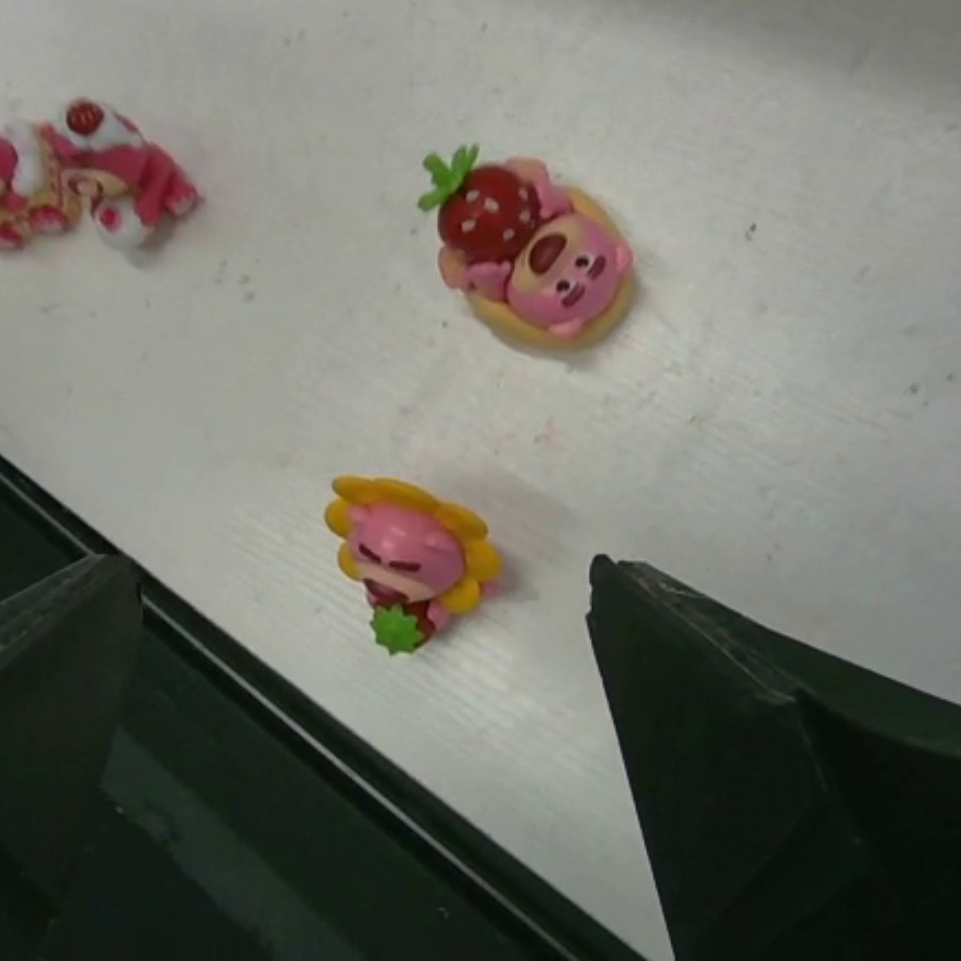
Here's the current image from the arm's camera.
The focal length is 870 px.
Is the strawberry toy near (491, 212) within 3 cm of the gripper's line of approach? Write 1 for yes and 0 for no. 0
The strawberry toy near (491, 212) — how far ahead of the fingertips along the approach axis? About 0.133 m.
